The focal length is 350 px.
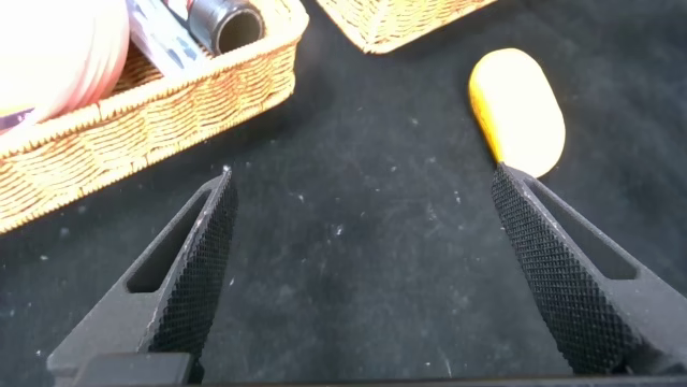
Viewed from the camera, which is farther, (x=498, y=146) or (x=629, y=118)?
(x=629, y=118)

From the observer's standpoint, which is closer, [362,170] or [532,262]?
[532,262]

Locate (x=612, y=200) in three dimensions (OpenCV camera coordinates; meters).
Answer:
(0.241, 0.007, 0.301)

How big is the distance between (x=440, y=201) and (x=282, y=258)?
127mm

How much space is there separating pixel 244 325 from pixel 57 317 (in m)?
0.097

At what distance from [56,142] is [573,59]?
45.6cm

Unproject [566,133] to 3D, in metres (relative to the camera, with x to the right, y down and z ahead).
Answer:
(0.215, -0.055, 0.323)

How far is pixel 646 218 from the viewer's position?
0.983ft

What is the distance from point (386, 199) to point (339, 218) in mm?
40

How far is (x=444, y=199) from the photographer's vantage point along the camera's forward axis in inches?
10.53

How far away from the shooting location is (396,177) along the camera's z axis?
0.266 meters

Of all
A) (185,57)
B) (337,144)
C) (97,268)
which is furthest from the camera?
(337,144)

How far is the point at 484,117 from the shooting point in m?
0.286

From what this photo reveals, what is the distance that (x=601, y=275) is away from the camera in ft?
0.244

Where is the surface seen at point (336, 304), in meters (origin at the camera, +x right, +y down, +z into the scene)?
(0.000, 0.071, 0.219)

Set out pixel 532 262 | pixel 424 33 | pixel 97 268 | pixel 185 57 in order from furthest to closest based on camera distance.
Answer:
pixel 424 33, pixel 185 57, pixel 97 268, pixel 532 262

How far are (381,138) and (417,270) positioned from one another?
0.106 meters

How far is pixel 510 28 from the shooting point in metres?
0.370

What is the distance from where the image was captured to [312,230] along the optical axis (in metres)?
0.235

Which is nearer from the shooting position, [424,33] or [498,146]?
[498,146]

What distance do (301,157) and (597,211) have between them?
254mm

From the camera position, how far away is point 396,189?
26.2 cm

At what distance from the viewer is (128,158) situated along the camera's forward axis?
215 mm
